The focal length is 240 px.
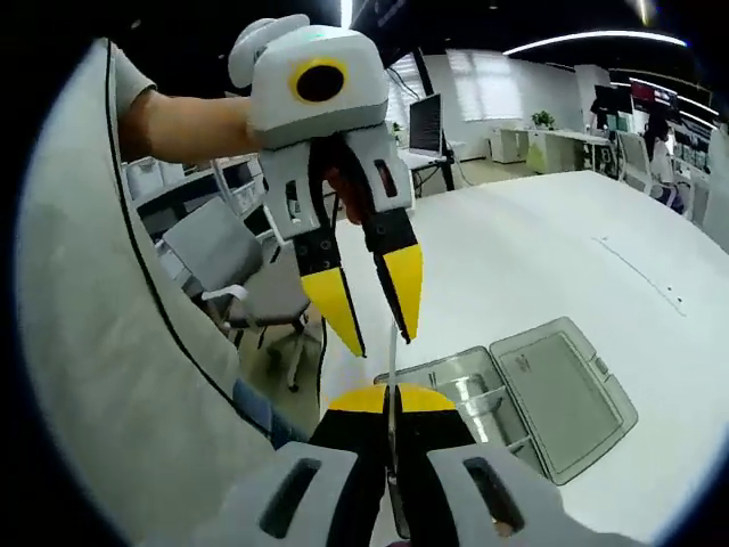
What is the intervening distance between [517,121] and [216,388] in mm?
5472

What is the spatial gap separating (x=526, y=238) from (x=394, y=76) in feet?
13.550

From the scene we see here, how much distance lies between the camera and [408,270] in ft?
0.399

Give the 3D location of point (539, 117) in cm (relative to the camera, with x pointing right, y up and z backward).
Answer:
(268.7, 272.7, -278.5)

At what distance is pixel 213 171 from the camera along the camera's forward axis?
4.908 ft

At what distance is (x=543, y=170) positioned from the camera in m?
2.824

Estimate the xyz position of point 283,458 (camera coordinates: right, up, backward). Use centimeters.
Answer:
(-2.8, -5.1, -4.9)

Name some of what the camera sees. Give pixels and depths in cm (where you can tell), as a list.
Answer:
- white tabletop [535,251]: 38.8 cm
- thin clear plastic divider [391,399]
- grey chair [234,256]: 103.8 cm

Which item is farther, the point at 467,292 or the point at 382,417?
the point at 467,292

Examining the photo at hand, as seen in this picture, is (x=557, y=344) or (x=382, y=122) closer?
(x=382, y=122)

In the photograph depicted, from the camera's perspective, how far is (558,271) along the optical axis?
32.6 centimetres

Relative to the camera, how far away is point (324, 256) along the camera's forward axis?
11.7 cm

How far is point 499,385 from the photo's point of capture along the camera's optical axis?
0.191 m

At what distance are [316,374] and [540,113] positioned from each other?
4796 mm

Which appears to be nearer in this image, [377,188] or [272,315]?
[377,188]

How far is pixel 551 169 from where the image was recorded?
2.761m

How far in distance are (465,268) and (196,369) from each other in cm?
41.7

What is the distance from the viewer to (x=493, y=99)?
331.0 cm
